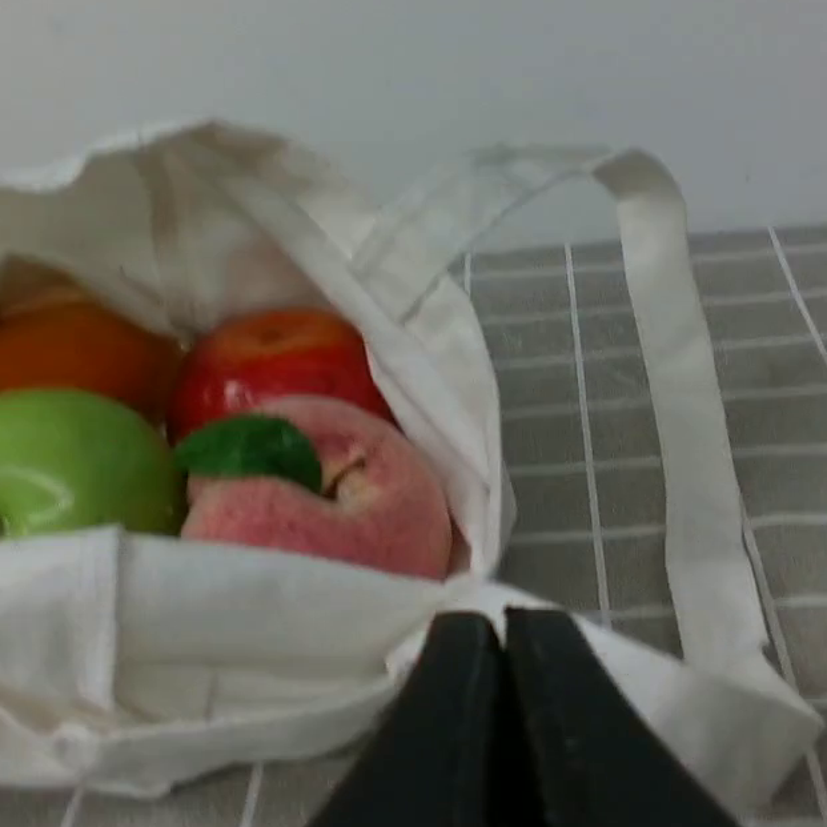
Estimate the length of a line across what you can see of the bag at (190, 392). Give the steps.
True size ~ 16.8 cm
Edges: (183, 125), (201, 773)
Size in the image = sqrt((201 - 183)**2 + (773 - 125)**2) = 648 px
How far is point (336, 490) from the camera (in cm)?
31.6
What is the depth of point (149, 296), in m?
0.369
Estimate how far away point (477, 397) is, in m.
0.327
